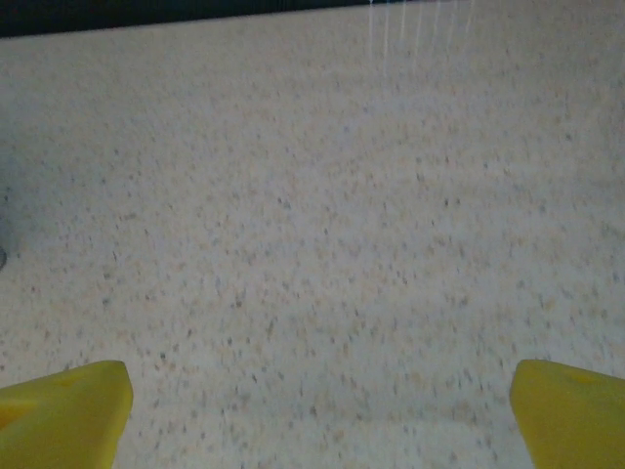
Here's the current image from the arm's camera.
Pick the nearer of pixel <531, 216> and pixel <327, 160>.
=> Pixel <531, 216>.
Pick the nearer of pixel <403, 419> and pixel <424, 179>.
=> Pixel <403, 419>.
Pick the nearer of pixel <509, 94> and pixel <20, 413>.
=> Pixel <20, 413>.
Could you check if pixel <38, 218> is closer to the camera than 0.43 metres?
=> Yes.
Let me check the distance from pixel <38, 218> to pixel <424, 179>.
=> 0.253 metres.
